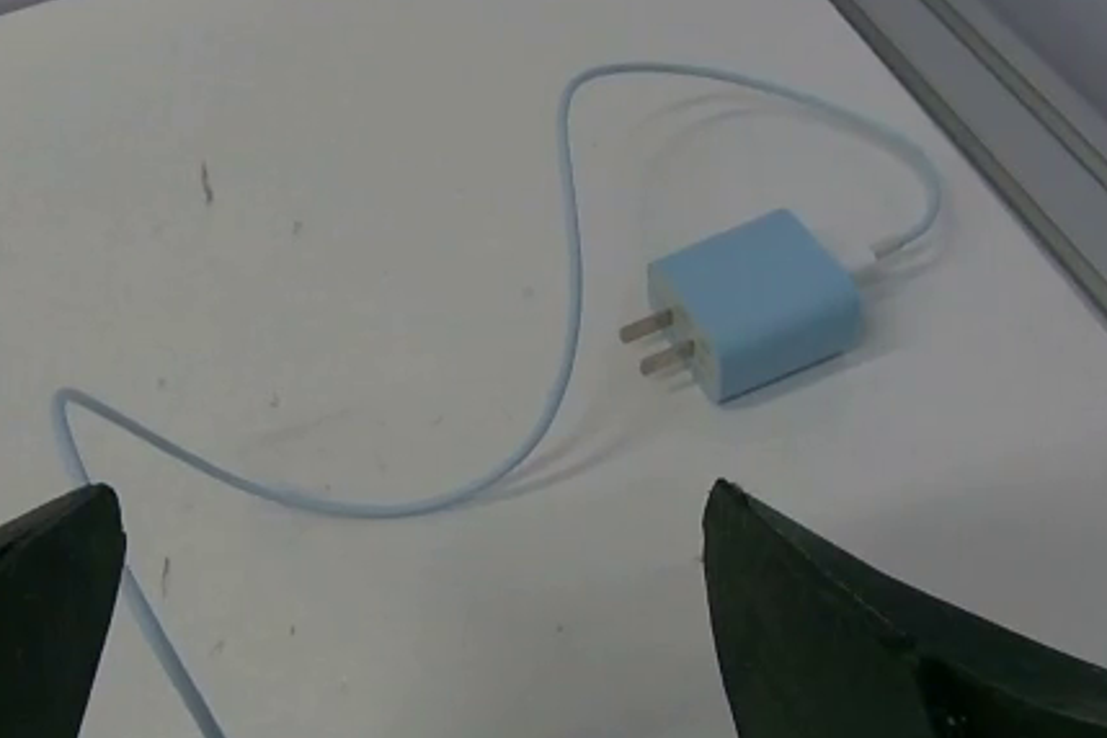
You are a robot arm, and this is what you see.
In the picture, is moving to the plug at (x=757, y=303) from the centre a move towards or away from the right edge?
1. away from
2. towards
Answer: 2
To make the centring error on the plug worse, should the camera be rotated right or left?
1. right
2. left
Answer: 2
